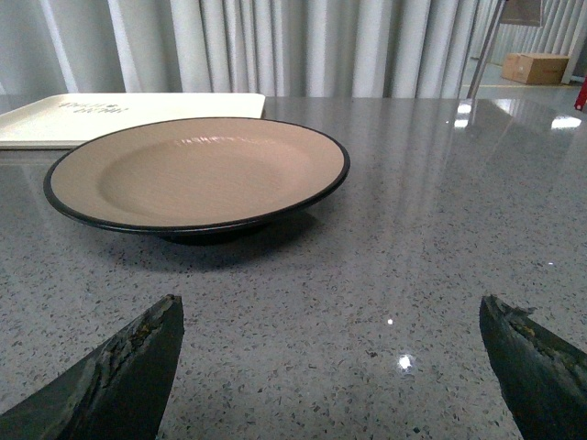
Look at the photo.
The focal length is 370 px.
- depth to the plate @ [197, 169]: 33.7 cm
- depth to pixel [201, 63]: 67.3 cm
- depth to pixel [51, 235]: 27.6 cm
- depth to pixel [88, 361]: 7.2 cm
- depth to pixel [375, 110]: 64.2 cm
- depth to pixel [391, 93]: 72.5 cm
